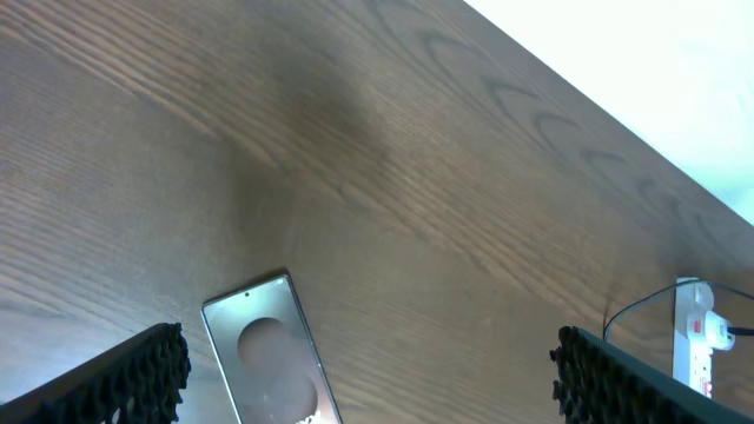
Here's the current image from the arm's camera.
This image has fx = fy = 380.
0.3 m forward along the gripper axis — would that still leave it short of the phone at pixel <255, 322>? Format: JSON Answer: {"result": false}
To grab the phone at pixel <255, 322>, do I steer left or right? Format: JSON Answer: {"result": "left"}
